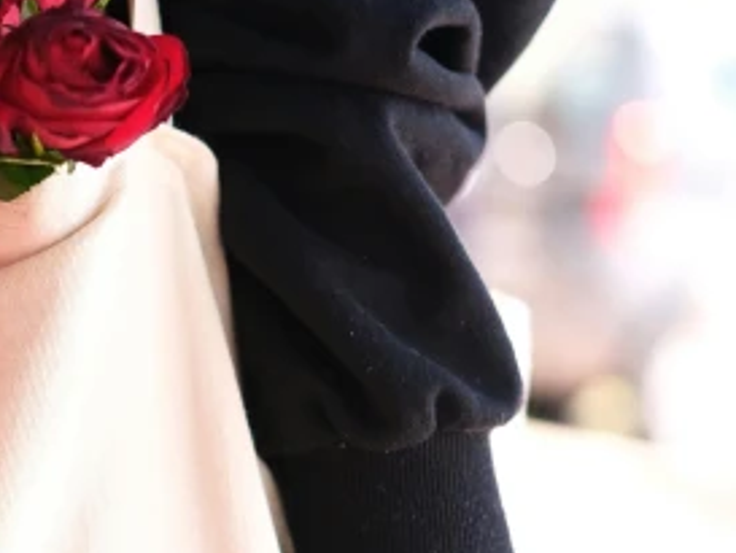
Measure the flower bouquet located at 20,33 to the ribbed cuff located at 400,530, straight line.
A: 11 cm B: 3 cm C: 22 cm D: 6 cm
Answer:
C
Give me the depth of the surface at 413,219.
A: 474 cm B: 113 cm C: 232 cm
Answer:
B
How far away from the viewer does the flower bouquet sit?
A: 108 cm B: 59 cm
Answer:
A
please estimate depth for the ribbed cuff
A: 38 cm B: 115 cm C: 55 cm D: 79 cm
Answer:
B
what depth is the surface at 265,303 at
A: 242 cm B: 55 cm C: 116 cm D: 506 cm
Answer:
C
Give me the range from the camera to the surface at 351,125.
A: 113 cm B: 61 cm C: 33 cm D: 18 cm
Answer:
A
